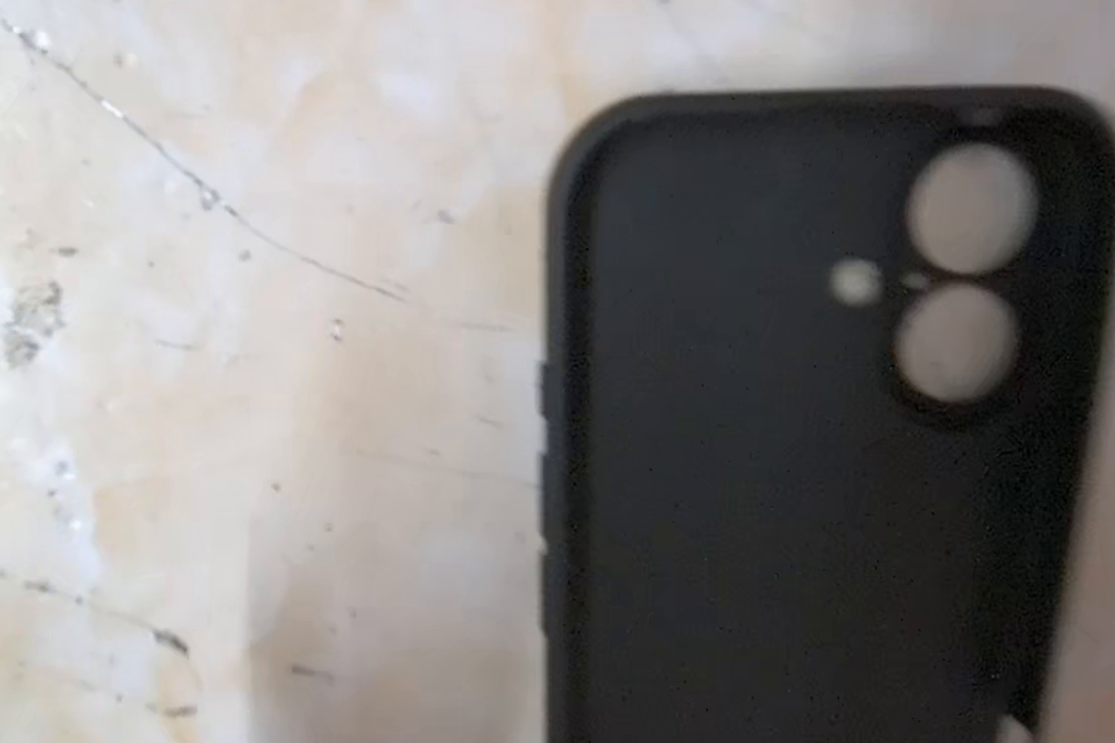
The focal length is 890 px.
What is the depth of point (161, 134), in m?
0.113
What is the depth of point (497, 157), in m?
0.117
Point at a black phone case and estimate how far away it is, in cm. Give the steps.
Location: (802, 568)
Edges: (544, 589), (1058, 596)
Size in pixels = √((1058 - 544)² + (596 - 589)²) = 514 px
Real size ≈ 7.9 cm
Distance from the camera = focal length · real size / size in pixels = 890 · 7.9 / 514 = 13.7 cm
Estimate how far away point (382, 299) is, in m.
0.120
